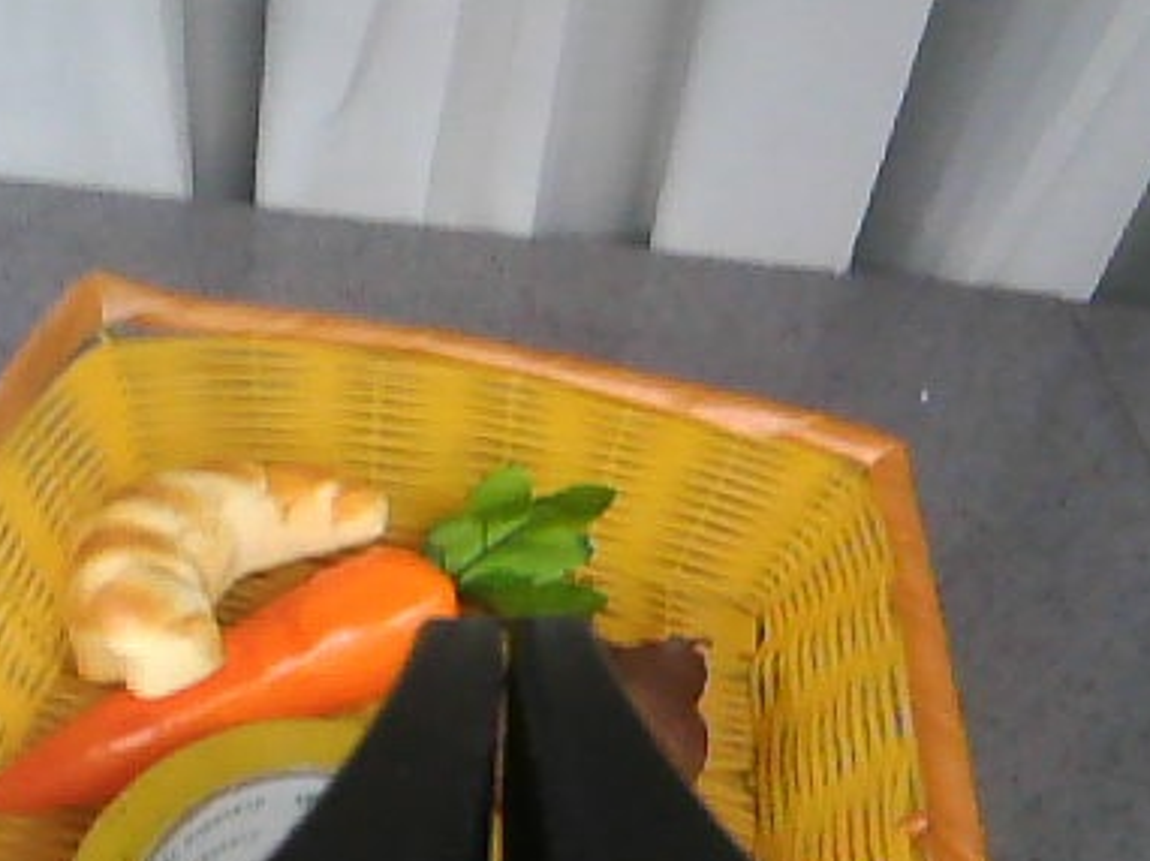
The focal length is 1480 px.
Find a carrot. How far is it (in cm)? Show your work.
Pixel: (314, 654)
Edges: (61, 805), (447, 576)
Apparent size = √((447 - 61)² + (805 - 576)²) = 449 px
True size ≈ 12.4 cm
Depth = focal length · true size / apparent size = 1480 · 12.4 / 449 = 40.9 cm
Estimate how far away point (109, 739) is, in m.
0.401
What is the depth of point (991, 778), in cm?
47.7
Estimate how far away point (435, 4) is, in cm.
59.9
